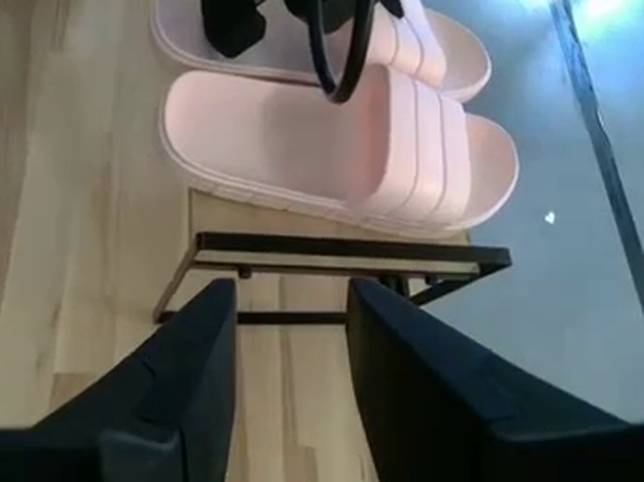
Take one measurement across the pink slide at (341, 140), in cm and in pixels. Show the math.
Real size ≈ 24.1 cm
Edge pixels: (165, 103), (517, 177)
Size in the image = sqrt((517 - 165)^2 + (177 - 103)^2) = 360 px
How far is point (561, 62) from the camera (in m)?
2.106
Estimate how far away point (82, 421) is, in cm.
5.9
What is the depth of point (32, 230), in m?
0.487
